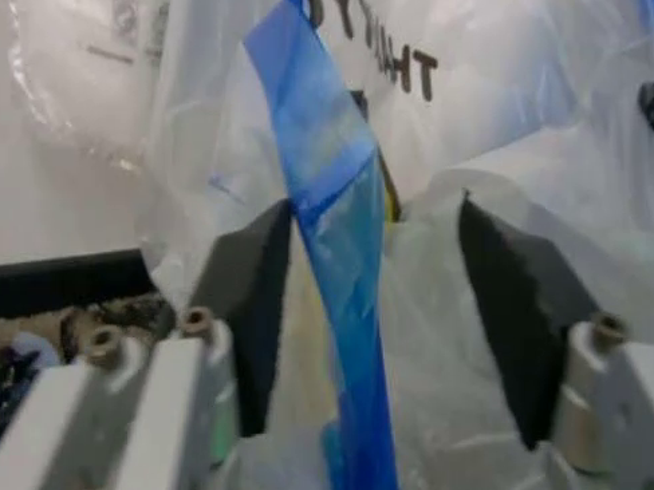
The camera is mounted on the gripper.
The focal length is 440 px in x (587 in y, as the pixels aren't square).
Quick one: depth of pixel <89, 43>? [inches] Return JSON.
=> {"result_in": 11.1}
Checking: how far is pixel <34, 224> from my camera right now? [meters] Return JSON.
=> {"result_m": 0.409}
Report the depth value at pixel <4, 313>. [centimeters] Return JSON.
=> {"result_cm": 42.8}
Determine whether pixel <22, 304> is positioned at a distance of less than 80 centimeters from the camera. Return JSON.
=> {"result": true}
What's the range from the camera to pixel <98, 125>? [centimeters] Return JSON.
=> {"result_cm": 30.1}
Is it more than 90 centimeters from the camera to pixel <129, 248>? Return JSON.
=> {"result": false}
